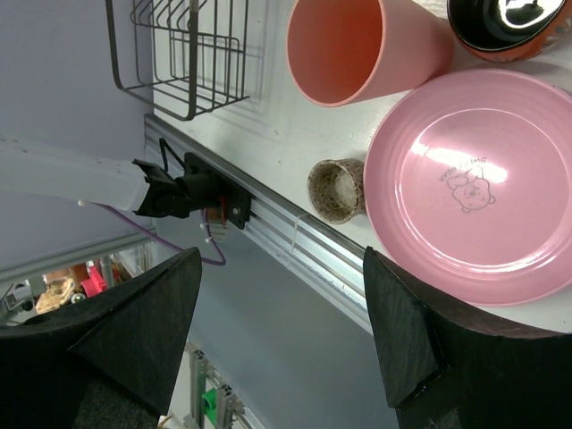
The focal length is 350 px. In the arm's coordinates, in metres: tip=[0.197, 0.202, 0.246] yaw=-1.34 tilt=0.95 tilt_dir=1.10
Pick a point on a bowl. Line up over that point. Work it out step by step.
Bowl: at (499, 30)
Where the gripper would land: (489, 175)
Gap right in the picture ≈ -0.005 m (as if seen from straight overhead; perspective puts the point's pixel right of the landing spot)
Gap up in the picture ≈ 0.110 m
Picture right, in the arm's axes = (cos(yaw), sin(yaw)) = (cos(-1.34), sin(-1.34)) = (0.229, -0.973)
Picture up, in the arm's axes = (-sin(yaw), cos(yaw)) = (0.973, 0.229)
Move = gap right * picture right + gap up * picture up = -0.005 * (0.229, -0.973) + 0.110 * (0.973, 0.229) = (0.106, 0.030) m
Goal = tip + move = (0.197, 0.202) + (0.106, 0.030) = (0.303, 0.232) m
Length of the move = sqrt(0.106^2 + 0.030^2) = 0.110 m
Already lined up (within 0.02 m)? 0.110 >= 0.02, so no
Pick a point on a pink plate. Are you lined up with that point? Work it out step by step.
Pink plate: at (469, 161)
Where the gripper would land: (489, 175)
Gap right in the picture ≈ -0.017 m
Gap up in the picture ≈ 0.009 m
Picture right, in the arm's axes = (cos(yaw), sin(yaw)) = (cos(-1.34), sin(-1.34)) = (0.229, -0.973)
Picture up, in the arm's axes = (-sin(yaw), cos(yaw)) = (0.973, 0.229)
Move = gap right * picture right + gap up * picture up = -0.017 * (0.229, -0.973) + 0.009 * (0.973, 0.229) = (0.005, 0.019) m
Goal = tip + move = (0.197, 0.202) + (0.005, 0.019) = (0.202, 0.221) m
Length of the move = sqrt(0.005^2 + 0.019^2) = 0.01965 m
Lined up (within 0.02 m)? 0.01965 < 0.02, so yes
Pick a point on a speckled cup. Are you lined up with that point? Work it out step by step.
Speckled cup: at (334, 179)
Where the gripper would land: (489, 175)
Gap right in the picture ≈ -0.167 m
Gap up in the picture ≈ -0.031 m
Picture right, in the arm's axes = (cos(yaw), sin(yaw)) = (cos(-1.34), sin(-1.34)) = (0.229, -0.973)
Picture up, in the arm's axes = (-sin(yaw), cos(yaw)) = (0.973, 0.229)
Move = gap right * picture right + gap up * picture up = -0.167 * (0.229, -0.973) + (-0.031) * (0.973, 0.229) = (-0.068, 0.155) m
Goal = tip + move = (0.197, 0.202) + (-0.068, 0.155) = (0.129, 0.357) m
Length of the move = sqrt((-0.068)^2 + 0.155^2) = 0.169 m
Lined up (within 0.02 m)? 0.169 >= 0.02, so no
